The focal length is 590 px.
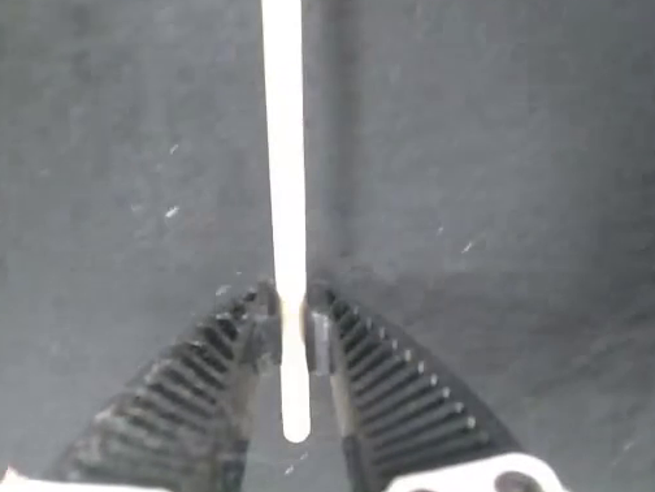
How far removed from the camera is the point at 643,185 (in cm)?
12.8

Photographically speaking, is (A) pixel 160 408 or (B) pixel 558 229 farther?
(B) pixel 558 229

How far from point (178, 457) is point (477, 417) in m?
0.045

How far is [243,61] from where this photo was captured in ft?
0.386

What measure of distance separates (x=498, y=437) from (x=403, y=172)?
6.0cm

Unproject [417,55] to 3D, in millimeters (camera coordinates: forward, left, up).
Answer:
(116, -18, 38)

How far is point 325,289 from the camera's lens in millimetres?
127

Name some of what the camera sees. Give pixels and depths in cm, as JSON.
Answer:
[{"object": "single chopstick", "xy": [280, 113], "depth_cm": 11.5}]

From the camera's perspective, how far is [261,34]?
0.115 m

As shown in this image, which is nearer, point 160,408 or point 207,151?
point 160,408

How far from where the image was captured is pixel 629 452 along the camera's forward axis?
166 mm

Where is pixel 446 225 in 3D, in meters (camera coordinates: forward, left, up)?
(0.134, -0.027, 0.005)

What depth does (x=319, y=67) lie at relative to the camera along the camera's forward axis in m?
0.118

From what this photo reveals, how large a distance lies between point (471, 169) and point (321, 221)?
1.38 inches

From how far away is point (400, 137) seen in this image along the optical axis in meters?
0.124

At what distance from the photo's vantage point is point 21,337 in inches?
6.01

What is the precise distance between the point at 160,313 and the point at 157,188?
34 mm
